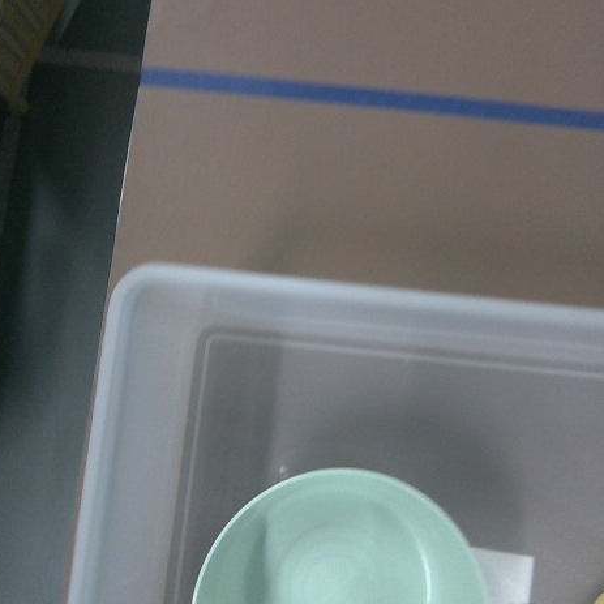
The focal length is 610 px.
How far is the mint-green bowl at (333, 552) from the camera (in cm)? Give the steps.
True size ≈ 10.9 cm
Opposite edges: (218, 536), (462, 536)
Size in the image = 462 - 218 = 244 px
Distance from the camera = focal length × true size / size in the image = 610 × 10.9 / 244 = 27.2 cm
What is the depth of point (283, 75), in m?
0.315
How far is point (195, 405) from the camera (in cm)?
29.4
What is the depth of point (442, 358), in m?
0.294
